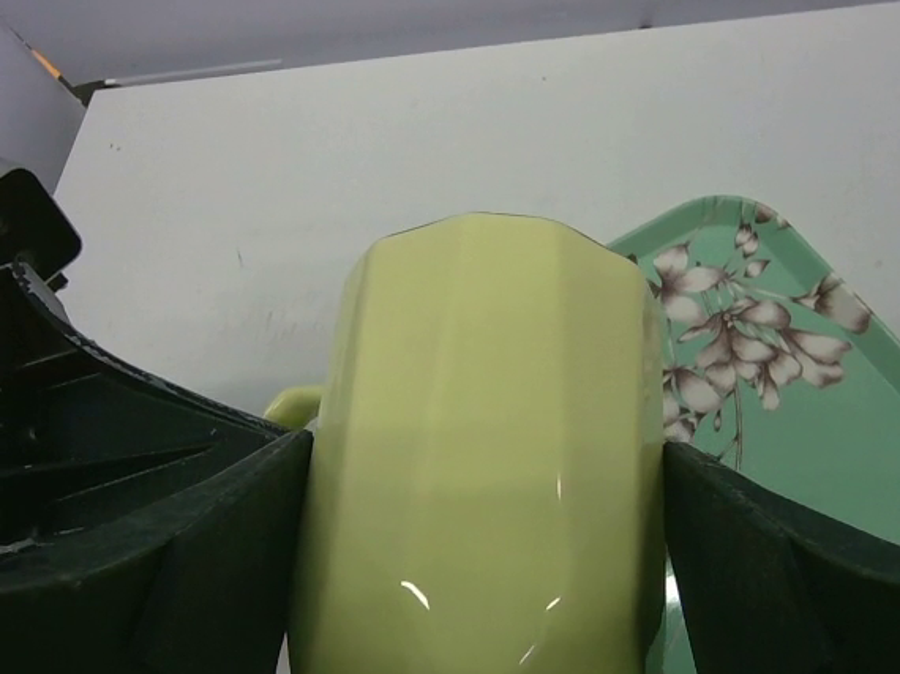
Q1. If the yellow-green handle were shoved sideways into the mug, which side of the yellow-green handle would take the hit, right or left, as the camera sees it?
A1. right

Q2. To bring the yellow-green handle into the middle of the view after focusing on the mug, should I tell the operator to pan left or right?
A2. left

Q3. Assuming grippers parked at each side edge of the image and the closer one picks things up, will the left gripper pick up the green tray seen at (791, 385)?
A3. no

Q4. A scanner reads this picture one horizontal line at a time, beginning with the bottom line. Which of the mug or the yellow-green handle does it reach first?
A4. the mug

